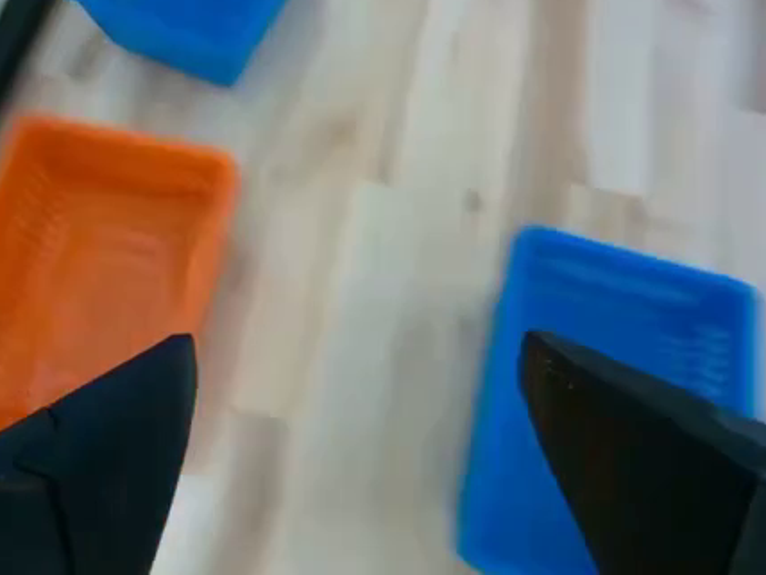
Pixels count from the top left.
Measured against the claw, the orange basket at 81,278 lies left.
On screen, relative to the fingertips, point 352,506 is lower.
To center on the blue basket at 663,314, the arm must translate right.
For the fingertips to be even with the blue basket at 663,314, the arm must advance 18 centimeters.
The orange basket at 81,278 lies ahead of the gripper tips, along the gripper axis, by 20 centimeters.
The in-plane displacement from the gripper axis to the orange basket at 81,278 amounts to 13 centimeters to the left and 6 centimeters down.
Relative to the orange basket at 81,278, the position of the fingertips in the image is lower.
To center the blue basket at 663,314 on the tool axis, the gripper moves 18 centimeters to the right and 8 centimeters down.
